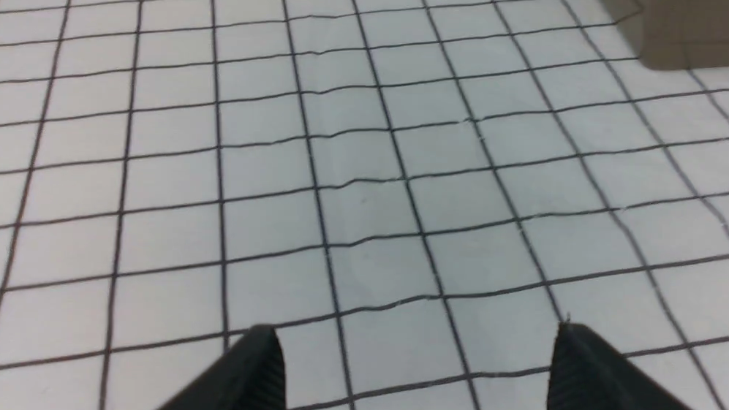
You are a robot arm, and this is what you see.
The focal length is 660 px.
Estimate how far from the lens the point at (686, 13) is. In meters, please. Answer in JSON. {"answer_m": 0.355}
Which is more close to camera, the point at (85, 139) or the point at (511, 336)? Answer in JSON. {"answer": "point at (511, 336)"}
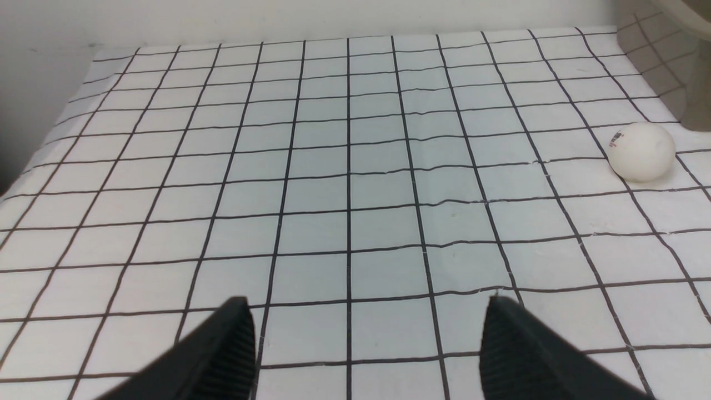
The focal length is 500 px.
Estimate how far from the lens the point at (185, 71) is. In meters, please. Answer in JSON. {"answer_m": 0.491}
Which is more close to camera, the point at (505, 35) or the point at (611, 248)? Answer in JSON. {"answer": "point at (611, 248)"}
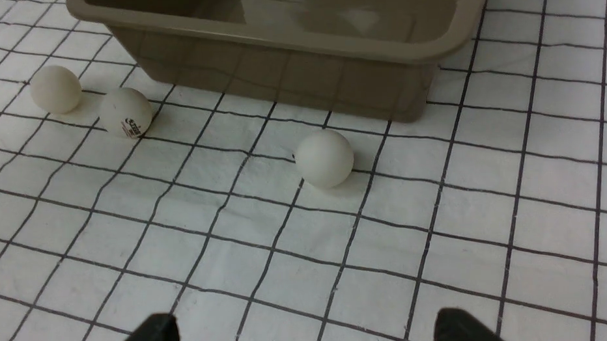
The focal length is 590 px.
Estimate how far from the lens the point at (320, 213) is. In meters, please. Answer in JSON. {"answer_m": 0.401}
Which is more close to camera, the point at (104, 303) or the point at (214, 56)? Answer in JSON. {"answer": "point at (104, 303)"}
